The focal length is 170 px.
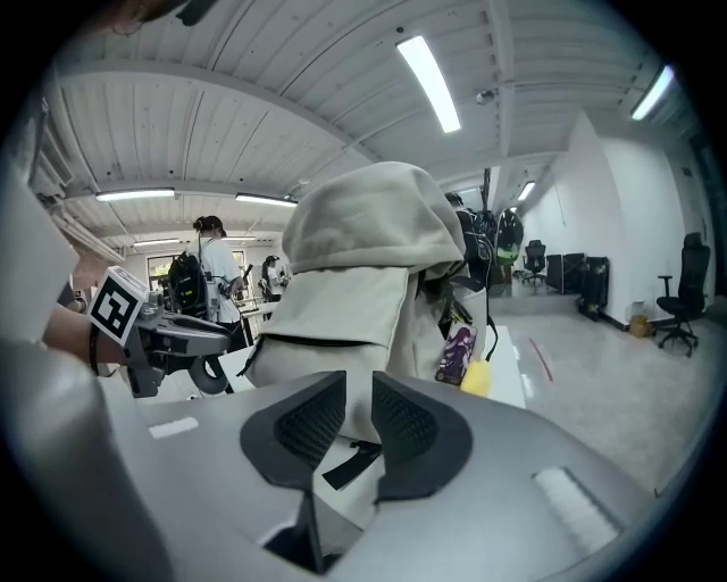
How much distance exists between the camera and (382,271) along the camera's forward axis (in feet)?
0.62

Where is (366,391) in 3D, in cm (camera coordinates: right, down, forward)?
(0.3, 8.5, 12.9)

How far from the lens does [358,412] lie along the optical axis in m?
0.13

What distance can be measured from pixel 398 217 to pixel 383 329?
0.12 meters

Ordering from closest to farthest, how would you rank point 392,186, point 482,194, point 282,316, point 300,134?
point 392,186
point 282,316
point 300,134
point 482,194

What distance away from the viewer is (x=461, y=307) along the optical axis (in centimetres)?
23.5

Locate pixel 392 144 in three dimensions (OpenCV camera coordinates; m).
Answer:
(0.450, -2.173, 2.121)

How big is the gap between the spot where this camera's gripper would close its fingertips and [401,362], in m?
0.12

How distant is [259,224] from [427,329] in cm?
512.0

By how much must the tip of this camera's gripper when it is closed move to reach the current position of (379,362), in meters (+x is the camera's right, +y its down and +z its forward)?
(0.021, 0.009, 0.029)

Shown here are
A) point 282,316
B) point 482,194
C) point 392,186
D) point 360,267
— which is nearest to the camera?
point 392,186

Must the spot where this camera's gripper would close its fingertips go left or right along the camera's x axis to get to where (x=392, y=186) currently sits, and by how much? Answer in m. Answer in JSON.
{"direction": "right", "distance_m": 0.040}

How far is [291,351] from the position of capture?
0.20m

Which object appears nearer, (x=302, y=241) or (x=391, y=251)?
(x=391, y=251)

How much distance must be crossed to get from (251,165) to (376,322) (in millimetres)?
3119

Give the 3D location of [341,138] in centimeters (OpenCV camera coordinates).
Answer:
(-26.5, -187.2, 171.5)

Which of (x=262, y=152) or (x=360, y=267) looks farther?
(x=262, y=152)

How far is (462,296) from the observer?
9.48 inches

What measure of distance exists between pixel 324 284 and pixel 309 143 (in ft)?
8.65

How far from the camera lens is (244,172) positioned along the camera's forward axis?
2067 millimetres

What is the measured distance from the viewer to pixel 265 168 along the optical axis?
7.066ft

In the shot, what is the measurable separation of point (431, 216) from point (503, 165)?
3.56m

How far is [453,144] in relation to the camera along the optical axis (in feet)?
6.81

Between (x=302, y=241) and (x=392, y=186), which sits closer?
(x=392, y=186)

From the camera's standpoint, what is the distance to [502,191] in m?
3.09

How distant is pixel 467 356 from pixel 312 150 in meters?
2.87

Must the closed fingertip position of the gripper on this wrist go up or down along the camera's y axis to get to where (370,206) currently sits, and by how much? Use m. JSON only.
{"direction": "up", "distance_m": 0.148}
